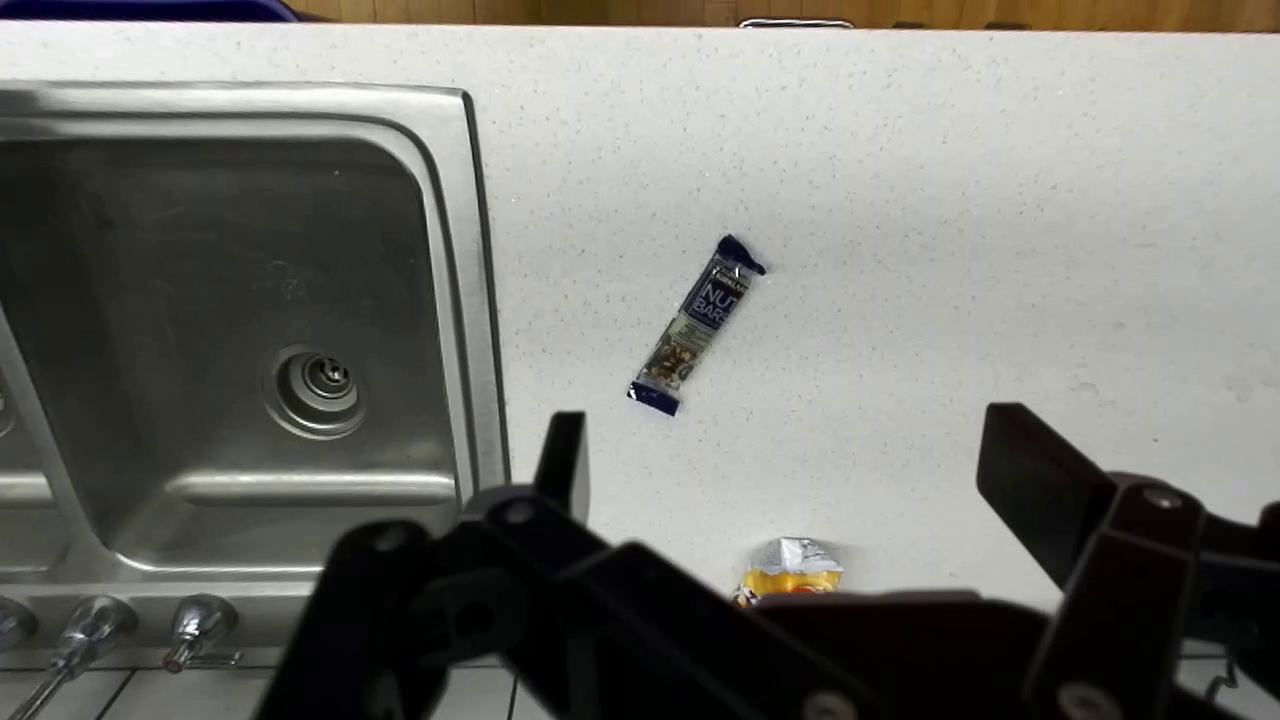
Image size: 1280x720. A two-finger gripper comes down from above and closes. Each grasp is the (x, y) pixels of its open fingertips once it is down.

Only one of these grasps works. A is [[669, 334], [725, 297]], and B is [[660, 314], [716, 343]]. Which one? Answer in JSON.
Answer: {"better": "B", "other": "too_narrow"}

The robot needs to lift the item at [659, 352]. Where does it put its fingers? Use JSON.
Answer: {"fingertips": [[669, 299], [724, 333]]}

